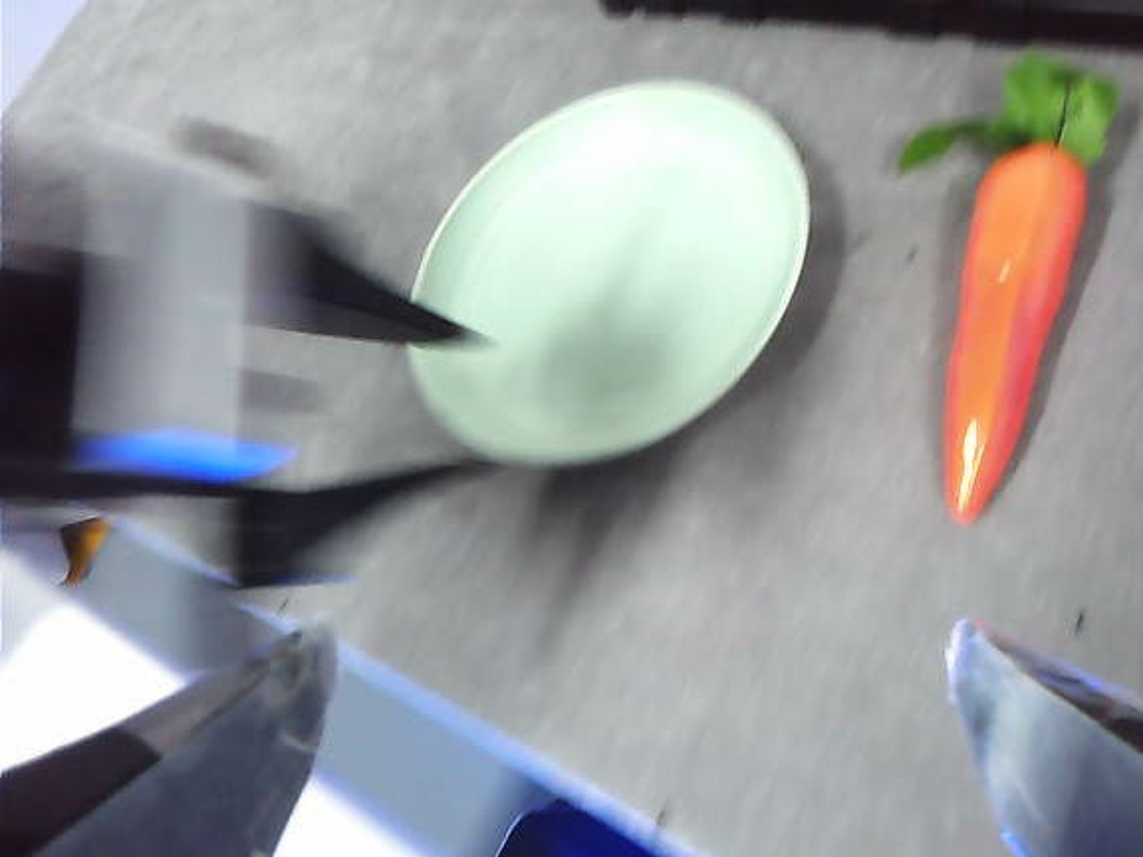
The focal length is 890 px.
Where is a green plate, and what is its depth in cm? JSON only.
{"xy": [624, 248], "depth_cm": 44.7}
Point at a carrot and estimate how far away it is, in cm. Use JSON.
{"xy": [1046, 129], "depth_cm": 35.9}
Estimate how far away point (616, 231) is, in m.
0.455
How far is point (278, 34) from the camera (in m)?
0.643
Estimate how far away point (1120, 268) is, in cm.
34.8
